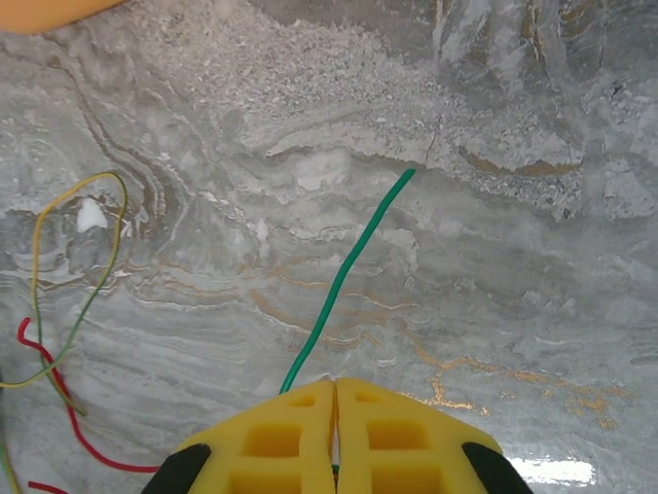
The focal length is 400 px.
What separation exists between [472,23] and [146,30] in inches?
6.12

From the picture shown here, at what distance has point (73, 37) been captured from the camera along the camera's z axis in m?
0.22

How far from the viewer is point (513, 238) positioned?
14.1 cm

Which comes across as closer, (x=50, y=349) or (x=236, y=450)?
(x=236, y=450)

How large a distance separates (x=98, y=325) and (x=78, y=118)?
0.11m

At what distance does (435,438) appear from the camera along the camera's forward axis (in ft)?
0.21

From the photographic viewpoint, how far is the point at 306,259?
0.17 metres

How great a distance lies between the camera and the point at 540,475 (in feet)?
0.45

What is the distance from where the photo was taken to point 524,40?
140mm

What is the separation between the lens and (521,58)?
14.0 cm

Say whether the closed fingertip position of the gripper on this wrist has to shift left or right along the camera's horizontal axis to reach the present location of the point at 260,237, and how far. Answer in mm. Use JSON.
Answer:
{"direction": "left", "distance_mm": 32}

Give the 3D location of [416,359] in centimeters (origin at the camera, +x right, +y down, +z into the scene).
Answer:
(3.3, 4.3, 15.3)

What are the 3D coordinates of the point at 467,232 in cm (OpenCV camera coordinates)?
(5.0, -0.6, 14.6)

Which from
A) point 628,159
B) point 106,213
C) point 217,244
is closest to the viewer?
point 628,159

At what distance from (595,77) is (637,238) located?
55 millimetres

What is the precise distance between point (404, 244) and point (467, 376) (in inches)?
2.10

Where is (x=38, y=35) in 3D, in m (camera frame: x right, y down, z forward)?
(-0.166, -0.120, 0.226)

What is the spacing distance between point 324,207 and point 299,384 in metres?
0.07

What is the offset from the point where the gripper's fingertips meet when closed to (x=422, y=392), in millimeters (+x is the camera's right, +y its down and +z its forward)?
(34, 20, 59)

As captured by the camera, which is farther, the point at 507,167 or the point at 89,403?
the point at 89,403

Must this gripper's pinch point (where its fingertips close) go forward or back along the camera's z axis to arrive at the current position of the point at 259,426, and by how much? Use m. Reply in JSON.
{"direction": "back", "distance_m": 0.022}

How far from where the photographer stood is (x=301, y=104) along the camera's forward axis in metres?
0.17

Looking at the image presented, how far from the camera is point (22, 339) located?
0.23m

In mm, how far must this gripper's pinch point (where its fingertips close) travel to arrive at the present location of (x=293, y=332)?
79

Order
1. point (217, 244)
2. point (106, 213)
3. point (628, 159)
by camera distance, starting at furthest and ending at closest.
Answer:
1. point (106, 213)
2. point (217, 244)
3. point (628, 159)

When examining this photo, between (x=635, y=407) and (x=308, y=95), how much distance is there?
6.41 inches

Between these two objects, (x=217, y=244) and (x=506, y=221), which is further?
(x=217, y=244)
